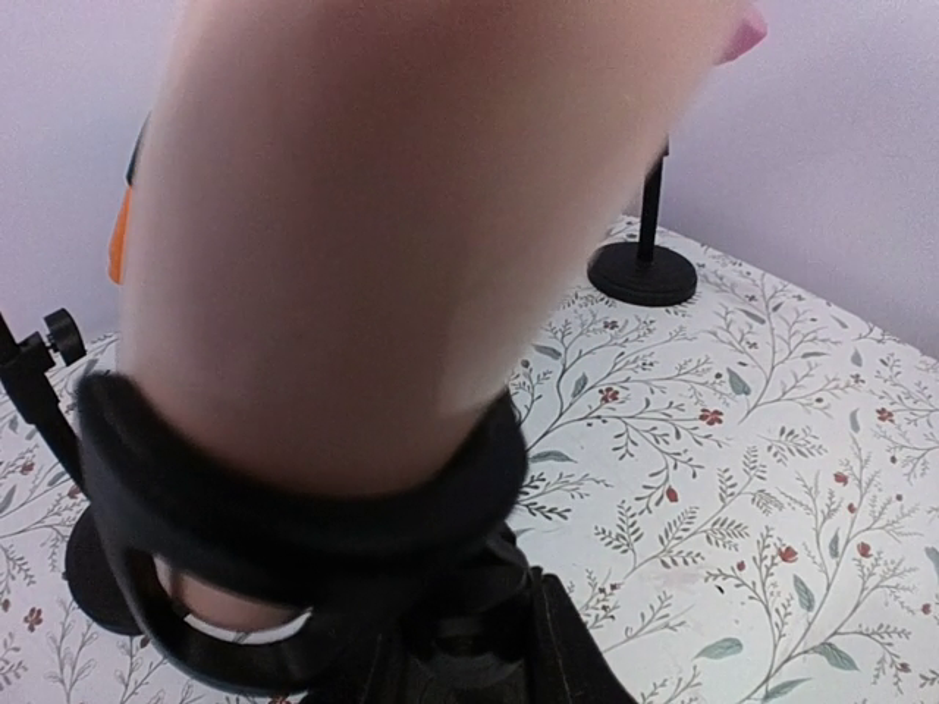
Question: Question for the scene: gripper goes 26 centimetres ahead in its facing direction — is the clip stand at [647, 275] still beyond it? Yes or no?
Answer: yes

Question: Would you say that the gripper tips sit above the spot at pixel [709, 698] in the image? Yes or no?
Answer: Yes.

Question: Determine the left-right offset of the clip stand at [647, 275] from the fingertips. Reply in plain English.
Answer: Should be 17.3 centimetres right.

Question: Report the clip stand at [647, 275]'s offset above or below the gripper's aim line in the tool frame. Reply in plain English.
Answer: You'd move 4.8 centimetres down.

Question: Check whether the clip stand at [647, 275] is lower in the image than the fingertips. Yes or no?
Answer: No.

